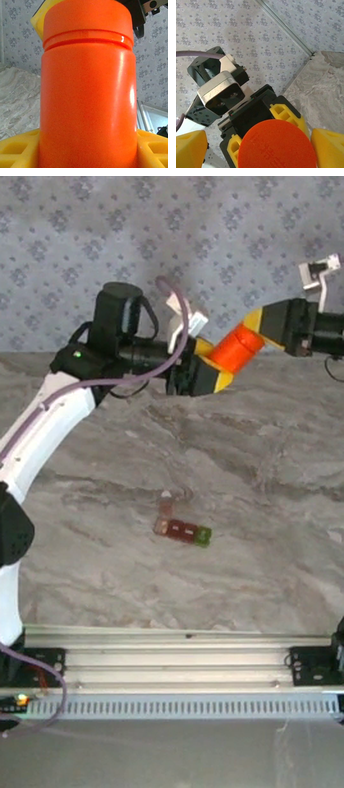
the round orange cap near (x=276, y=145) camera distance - 8 cm
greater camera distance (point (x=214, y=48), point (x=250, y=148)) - point (x=214, y=48)
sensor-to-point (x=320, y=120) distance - 56 cm
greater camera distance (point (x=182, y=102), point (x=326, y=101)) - point (x=182, y=102)
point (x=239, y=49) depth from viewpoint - 78 cm
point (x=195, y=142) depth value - 8 cm
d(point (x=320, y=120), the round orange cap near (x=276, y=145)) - 54 cm
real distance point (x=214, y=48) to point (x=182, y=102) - 66 cm
